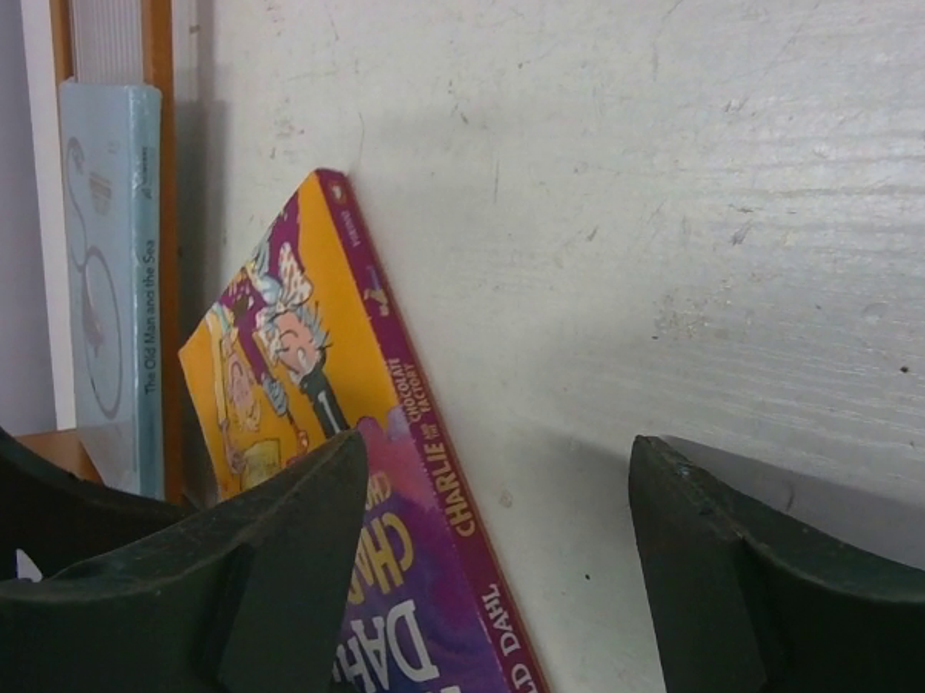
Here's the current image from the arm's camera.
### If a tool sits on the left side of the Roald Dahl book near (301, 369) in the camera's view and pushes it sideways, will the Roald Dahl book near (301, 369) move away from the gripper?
no

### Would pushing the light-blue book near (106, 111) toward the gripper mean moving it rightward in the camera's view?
yes

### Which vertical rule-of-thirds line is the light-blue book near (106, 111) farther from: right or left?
right

